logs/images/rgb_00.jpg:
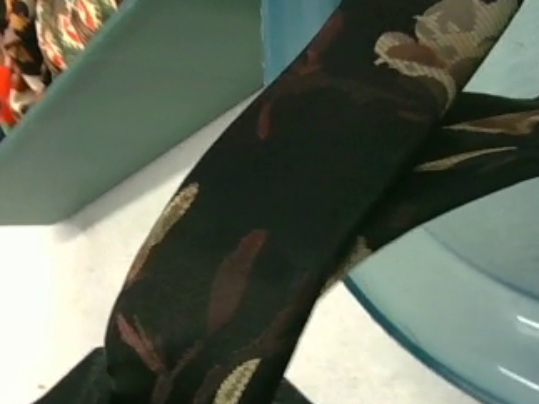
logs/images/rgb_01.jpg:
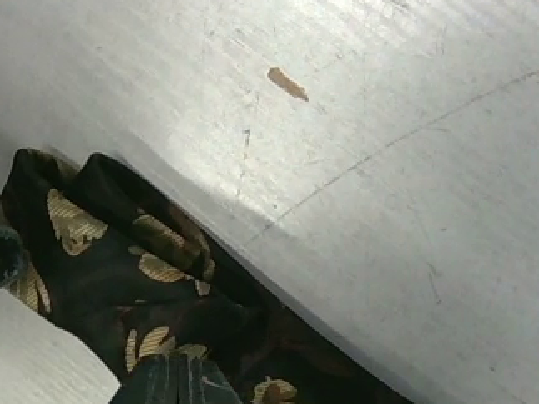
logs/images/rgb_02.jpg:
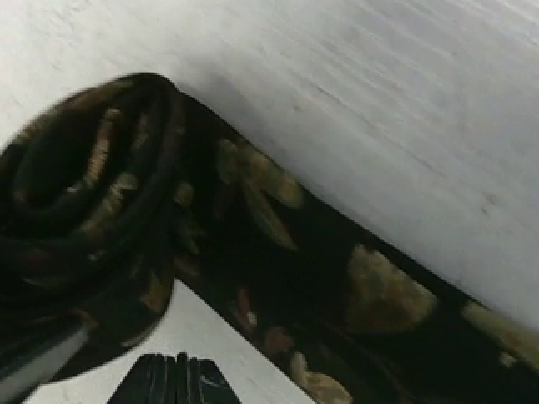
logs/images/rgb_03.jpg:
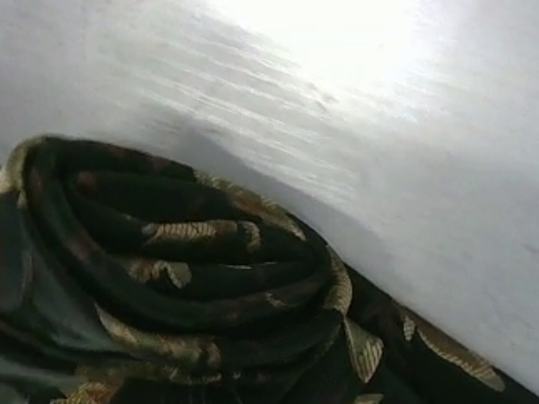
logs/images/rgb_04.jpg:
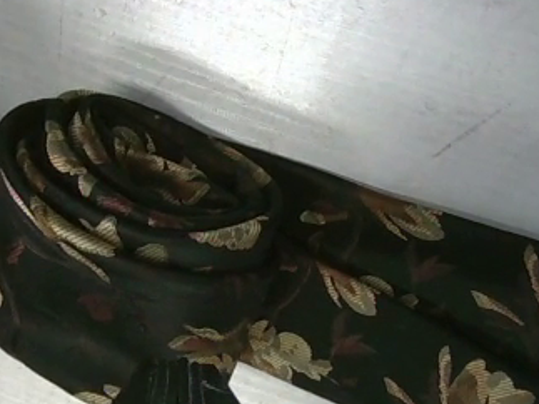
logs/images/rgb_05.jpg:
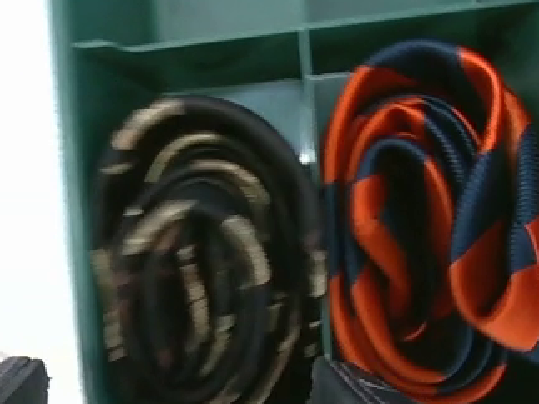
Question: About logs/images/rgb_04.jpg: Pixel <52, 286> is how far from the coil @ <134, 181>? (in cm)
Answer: 3.4 cm

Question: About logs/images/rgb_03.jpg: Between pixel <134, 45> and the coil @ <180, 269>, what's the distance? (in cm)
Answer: I'd say 5.3 cm.

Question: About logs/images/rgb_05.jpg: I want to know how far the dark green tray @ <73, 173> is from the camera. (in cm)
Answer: I'd say 16.5 cm.

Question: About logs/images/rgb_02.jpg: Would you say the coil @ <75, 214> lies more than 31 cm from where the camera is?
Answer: Nope

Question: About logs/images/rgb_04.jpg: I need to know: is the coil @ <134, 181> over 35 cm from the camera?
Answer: Nope

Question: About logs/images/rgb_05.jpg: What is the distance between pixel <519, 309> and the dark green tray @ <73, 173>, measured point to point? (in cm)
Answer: The distance is about 11.3 cm.

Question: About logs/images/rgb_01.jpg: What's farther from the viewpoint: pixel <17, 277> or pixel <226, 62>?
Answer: Farther: pixel <226, 62>

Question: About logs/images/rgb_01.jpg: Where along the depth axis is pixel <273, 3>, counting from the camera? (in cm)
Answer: Its depth is about 17.2 cm.

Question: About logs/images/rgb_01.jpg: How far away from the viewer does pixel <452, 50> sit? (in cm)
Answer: The camera is 16.4 cm from pixel <452, 50>.

